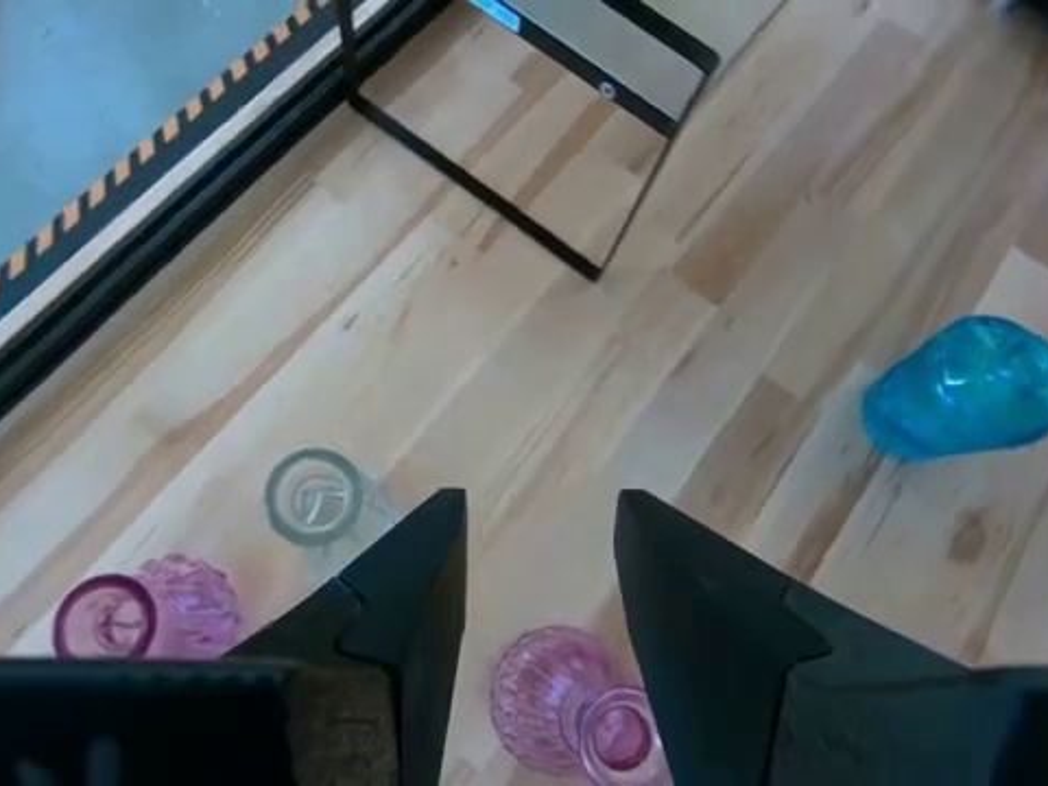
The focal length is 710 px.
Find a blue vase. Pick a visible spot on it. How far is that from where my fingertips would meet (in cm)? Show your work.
Where the fingertips would meet: at (552, 522), depth ~ 11.0 cm
Blue vase: at (970, 396), depth ~ 35.2 cm
Ahead = object depth - fingertip depth = 35.2 - 11.0 = 24.2 cm
Right of the fingertips ~ 23.3 cm
Down from the fingertips ~ -2.0 cm
Distance = sqrt(ahead**2 + right**2 + down**2) = sqrt(24.2**2 + 23.3**2 + (-2.0)**2) = 33.7 cm
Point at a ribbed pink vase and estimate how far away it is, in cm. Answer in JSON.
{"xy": [160, 612], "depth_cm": 26.5}
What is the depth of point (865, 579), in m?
0.401
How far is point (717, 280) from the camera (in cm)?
44.9
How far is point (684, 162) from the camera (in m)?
0.474
